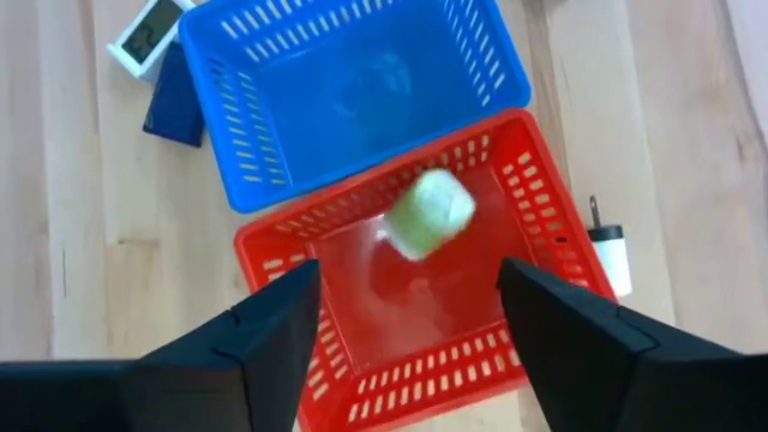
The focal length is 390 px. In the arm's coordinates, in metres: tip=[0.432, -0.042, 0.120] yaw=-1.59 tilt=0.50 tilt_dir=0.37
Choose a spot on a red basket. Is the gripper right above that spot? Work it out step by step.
Red basket: at (277, 241)
Going straight down, the gripper lands at: (444, 267)
Error right in the image ≈ -0.088 m
Error up in the image ≈ 0.014 m
Image right, in the arm's axes = (cos(yaw), sin(yaw)) = (cos(-1.59), sin(-1.59)) = (-0.019, -1.000)
Image up, in the arm's axes = (-sin(yaw), cos(yaw)) = (1.000, -0.019)
Move = error right × image right + error up × image up = -0.088 × (-0.019, -1.000) + 0.014 × (1.000, -0.019) = (0.016, 0.088) m
New position = tip + move = (0.432, -0.042) + (0.016, 0.088) = (0.448, 0.046) m
Length of the move = √(0.016² + 0.088²) = 0.089 m
Lined up (within 0.02 m)? 0.089 ≥ 0.02, so no
